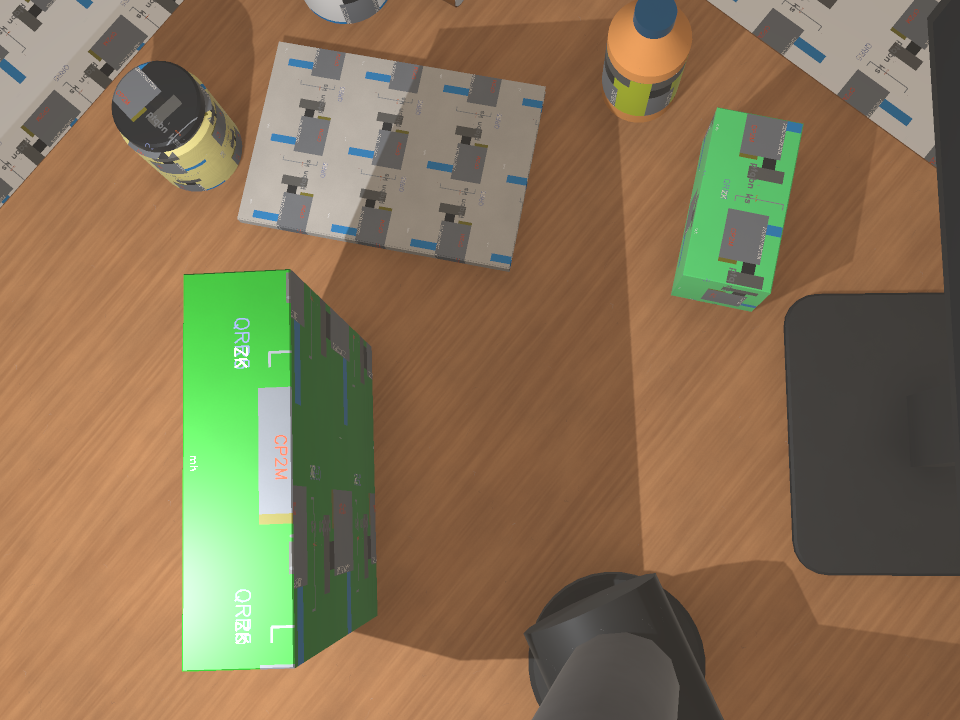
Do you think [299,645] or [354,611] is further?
[354,611]

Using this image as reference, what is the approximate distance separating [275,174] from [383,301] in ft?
0.457

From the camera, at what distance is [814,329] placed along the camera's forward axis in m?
0.841

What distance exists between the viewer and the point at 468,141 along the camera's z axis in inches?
34.54

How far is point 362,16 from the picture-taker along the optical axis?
89.6 centimetres

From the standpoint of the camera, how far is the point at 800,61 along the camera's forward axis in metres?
1.708

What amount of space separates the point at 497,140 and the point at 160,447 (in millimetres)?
373

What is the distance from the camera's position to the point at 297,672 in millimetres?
837

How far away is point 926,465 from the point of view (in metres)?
0.792

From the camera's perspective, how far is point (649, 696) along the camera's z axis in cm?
55.8

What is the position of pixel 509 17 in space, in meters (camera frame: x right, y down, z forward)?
(0.025, -0.290, 0.903)

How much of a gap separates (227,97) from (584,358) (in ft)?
1.234

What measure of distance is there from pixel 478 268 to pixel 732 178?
0.703 feet

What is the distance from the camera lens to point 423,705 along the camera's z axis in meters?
0.828

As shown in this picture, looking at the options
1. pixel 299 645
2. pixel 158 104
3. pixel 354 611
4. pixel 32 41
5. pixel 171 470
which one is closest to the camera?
pixel 299 645

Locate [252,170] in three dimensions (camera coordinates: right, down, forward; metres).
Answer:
(-0.189, -0.157, 0.885)

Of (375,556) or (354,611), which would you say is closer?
(354,611)
